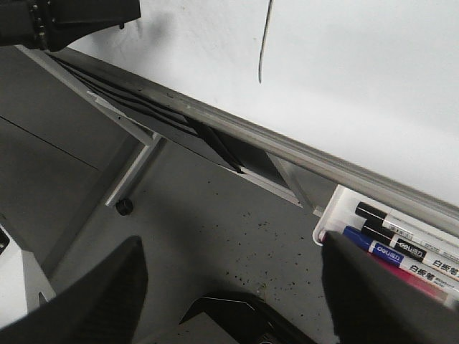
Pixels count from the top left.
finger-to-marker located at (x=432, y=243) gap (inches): 12.0
